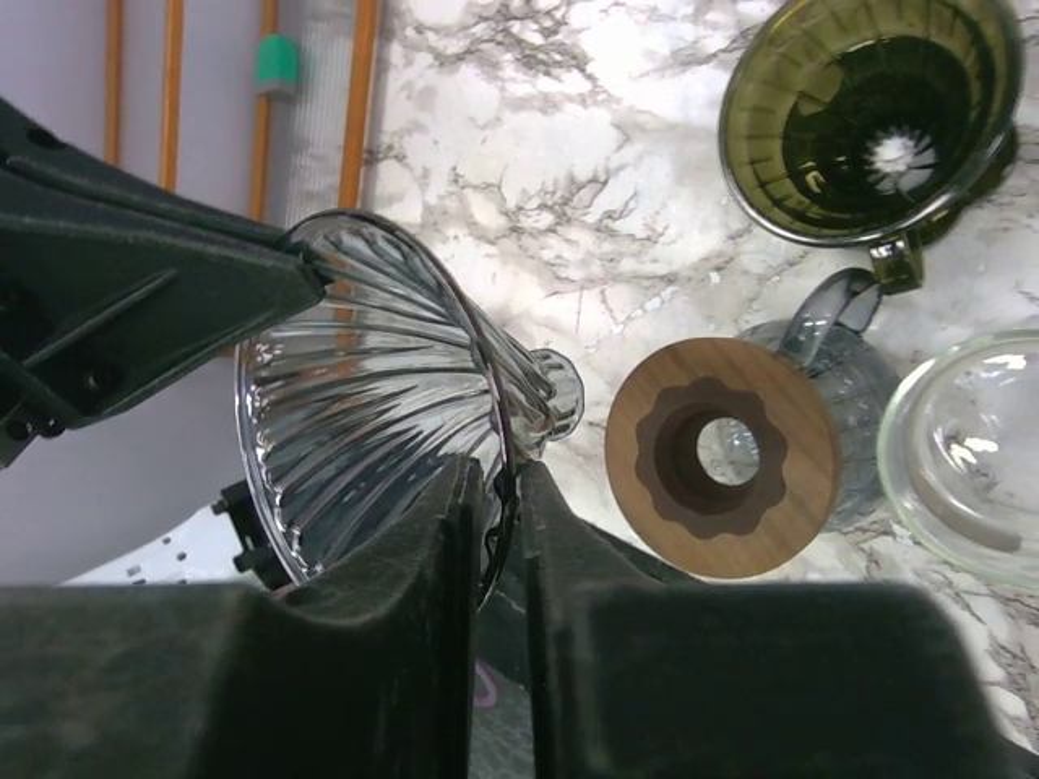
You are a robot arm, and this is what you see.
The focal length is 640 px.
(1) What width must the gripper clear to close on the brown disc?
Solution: 98 mm
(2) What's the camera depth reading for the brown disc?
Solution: 262 mm
